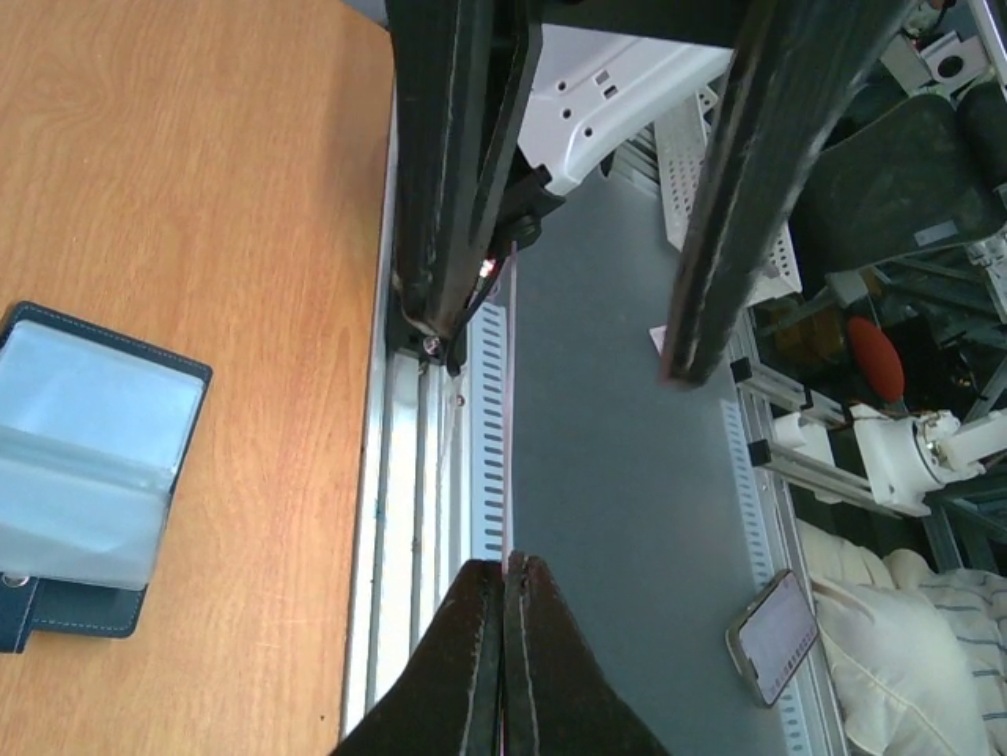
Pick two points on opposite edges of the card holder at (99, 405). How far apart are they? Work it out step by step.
Physical span ~ 16.5 cm
Opposite edges: (106, 329), (106, 637)
Span in the image = 637 - 329 = 308 px
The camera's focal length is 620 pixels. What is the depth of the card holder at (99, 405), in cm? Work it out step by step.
Distance from the camera = focal length * physical span / span in the image = 620 * 16.5 / 308 = 33.2 cm
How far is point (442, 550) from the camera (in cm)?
43.6
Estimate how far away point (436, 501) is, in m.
0.45
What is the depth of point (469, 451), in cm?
48.2
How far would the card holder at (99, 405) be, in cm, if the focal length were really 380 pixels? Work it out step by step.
Distance from the camera = focal length * physical span / span in the image = 380 * 16.5 / 308 = 20.4 cm
